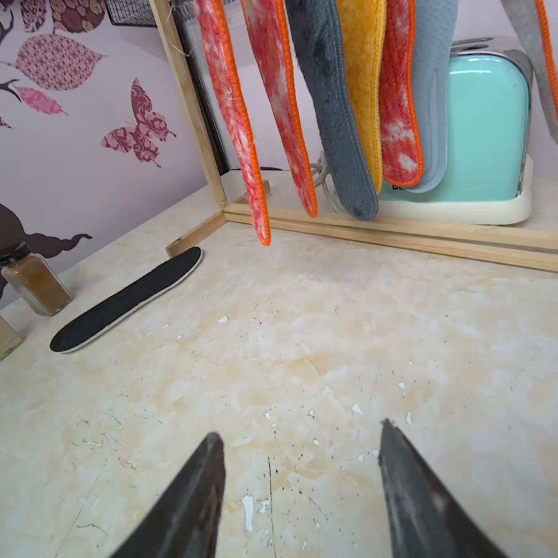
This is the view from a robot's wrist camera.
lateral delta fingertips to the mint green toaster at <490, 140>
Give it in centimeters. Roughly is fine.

21 cm right

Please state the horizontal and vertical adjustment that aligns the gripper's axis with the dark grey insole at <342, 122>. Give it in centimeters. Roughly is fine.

4 cm right and 7 cm up

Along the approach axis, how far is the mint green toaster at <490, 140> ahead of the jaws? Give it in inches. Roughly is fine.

13 in

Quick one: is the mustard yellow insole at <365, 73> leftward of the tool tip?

Nope

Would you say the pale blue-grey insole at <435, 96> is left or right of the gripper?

Right

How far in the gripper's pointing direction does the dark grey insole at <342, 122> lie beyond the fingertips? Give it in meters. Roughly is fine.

0.27 m

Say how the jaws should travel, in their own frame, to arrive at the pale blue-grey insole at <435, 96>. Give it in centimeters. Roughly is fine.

14 cm right, 9 cm up and 32 cm forward

